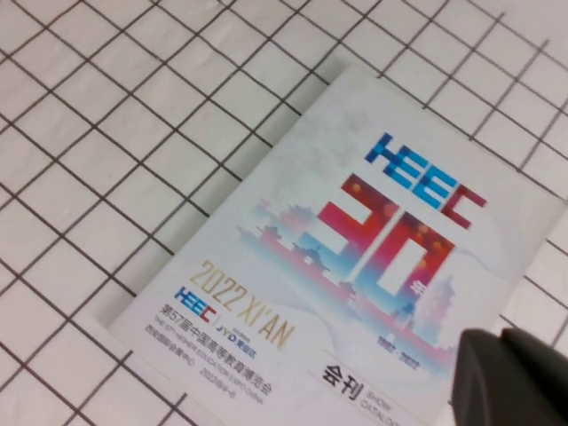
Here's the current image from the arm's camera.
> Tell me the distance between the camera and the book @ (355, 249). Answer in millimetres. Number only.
417
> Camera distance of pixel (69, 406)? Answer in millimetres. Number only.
371
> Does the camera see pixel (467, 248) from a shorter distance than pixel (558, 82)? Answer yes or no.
Yes.
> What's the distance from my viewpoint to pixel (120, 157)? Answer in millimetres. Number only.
436
